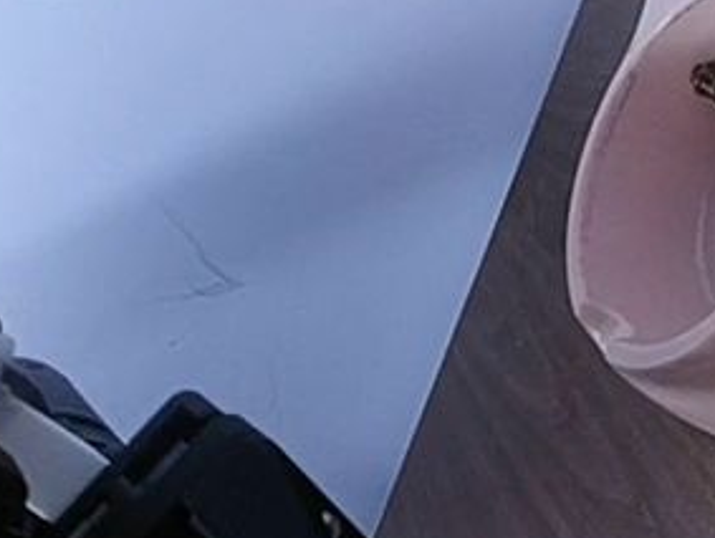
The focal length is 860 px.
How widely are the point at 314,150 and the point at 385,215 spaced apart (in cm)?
6.6

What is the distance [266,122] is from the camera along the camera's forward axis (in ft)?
1.810

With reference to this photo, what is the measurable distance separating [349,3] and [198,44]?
9.9 cm

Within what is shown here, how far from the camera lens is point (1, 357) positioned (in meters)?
0.200

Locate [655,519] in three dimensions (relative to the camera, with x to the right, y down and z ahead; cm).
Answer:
(10.9, 9.1, 29.2)

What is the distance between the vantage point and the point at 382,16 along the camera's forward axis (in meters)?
0.530

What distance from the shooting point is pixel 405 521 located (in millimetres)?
548

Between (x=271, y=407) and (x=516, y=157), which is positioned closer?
(x=516, y=157)

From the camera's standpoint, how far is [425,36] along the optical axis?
1.751 feet

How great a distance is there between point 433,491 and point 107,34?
14.11 inches

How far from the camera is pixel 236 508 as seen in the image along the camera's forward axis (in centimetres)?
14.8

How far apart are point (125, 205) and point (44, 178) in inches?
2.35

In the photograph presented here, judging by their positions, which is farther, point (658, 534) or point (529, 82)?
point (529, 82)

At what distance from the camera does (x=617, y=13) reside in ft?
1.468

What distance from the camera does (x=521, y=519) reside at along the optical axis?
394 millimetres

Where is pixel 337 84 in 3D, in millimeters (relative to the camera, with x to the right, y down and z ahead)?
(-14, -118, 544)

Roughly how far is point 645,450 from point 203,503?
21.6 centimetres

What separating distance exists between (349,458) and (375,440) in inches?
1.00

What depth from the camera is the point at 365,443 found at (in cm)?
64.6

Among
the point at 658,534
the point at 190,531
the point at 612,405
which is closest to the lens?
the point at 190,531

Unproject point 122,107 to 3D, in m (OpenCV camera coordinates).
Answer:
(-0.154, -0.107, 0.544)

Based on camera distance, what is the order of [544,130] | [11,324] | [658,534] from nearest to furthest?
1. [658,534]
2. [544,130]
3. [11,324]
